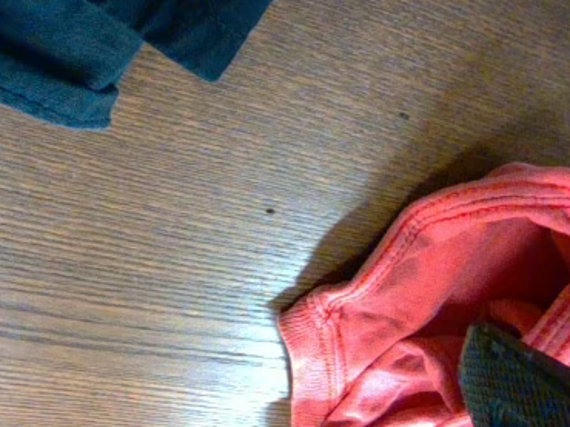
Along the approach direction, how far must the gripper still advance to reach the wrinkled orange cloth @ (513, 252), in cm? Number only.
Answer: 7.5
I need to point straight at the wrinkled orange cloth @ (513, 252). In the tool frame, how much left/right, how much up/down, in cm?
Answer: right by 10.3 / down by 2.9
